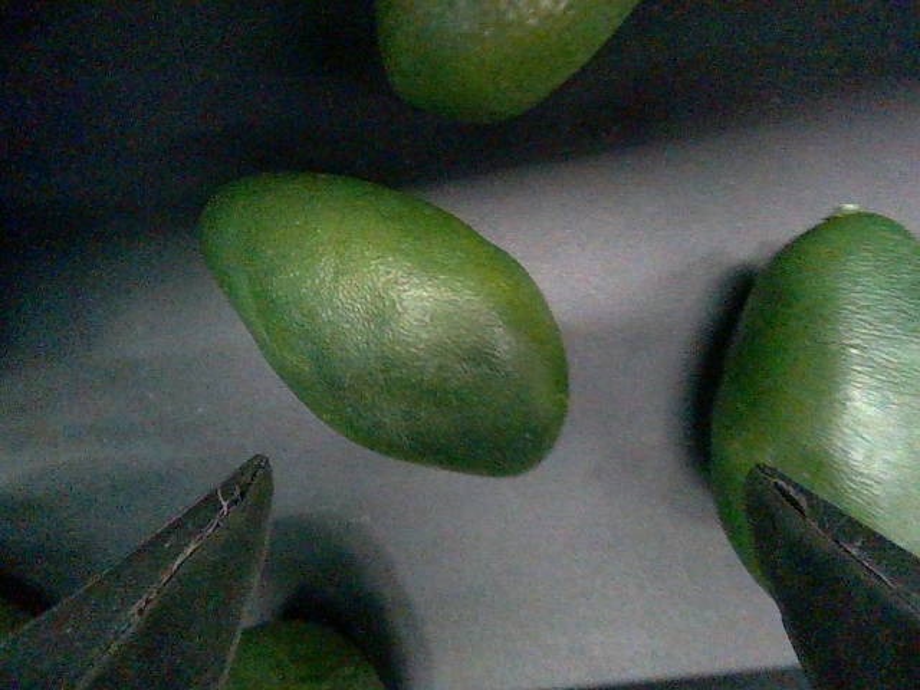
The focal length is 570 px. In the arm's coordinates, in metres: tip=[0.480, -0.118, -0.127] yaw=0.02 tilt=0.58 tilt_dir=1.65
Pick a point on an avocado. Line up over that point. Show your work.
Avocado: at (390, 322)
Going straight down, the gripper lands at: (501, 465)
Error right in the image ≈ -0.022 m
Error up in the image ≈ 0.028 m
Image right, in the arm's axes = (cos(yaw), sin(yaw)) = (cos(0.02), sin(0.02)) = (1.000, 0.020)
Image up, in the arm's axes = (-sin(yaw), cos(yaw)) = (-0.020, 1.000)
Move = error right × image right + error up × image up = -0.022 × (1.000, 0.020) + 0.028 × (-0.020, 1.000) = (-0.023, 0.028) m
Target = tip + move = (0.480, -0.118) + (-0.023, 0.028) = (0.457, -0.090) m
Length of the move = √((-0.023)² + 0.028²) = 0.036 m
Lined up to begin with (within 0.02 m)? 0.036 ≥ 0.02, so no
